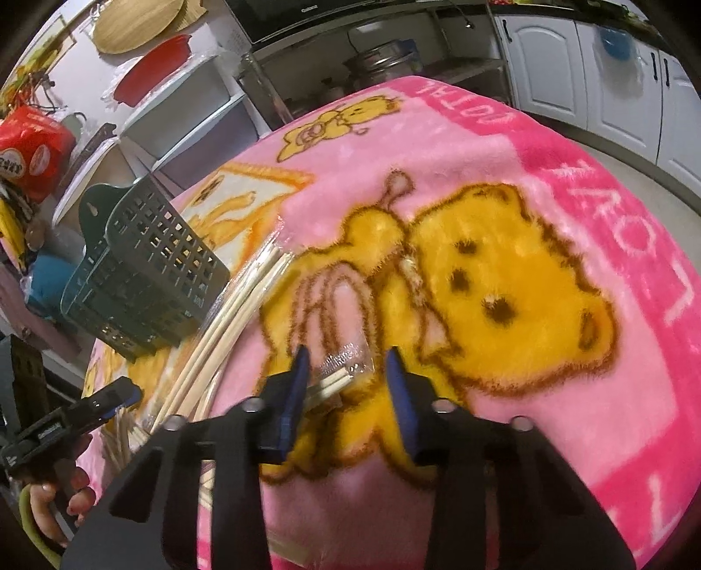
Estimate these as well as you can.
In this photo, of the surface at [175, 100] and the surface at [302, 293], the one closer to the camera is the surface at [302, 293].
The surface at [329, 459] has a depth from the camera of 11.0 cm.
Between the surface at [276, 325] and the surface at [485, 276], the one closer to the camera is the surface at [485, 276].
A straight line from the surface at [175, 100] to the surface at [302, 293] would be 70.4 cm long.
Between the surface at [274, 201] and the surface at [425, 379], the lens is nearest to the surface at [425, 379].
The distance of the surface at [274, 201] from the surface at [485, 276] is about 23.5 cm.
